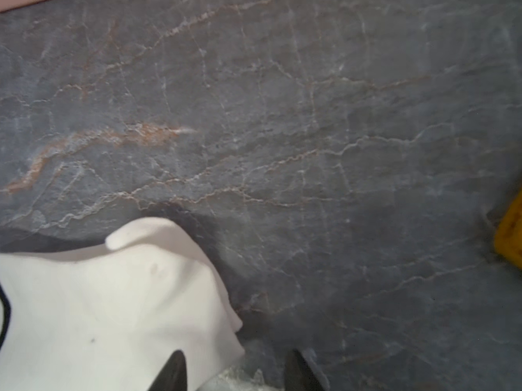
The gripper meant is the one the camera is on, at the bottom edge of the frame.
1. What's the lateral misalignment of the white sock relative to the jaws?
Left 8.6 cm.
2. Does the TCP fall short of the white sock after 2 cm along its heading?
Yes.
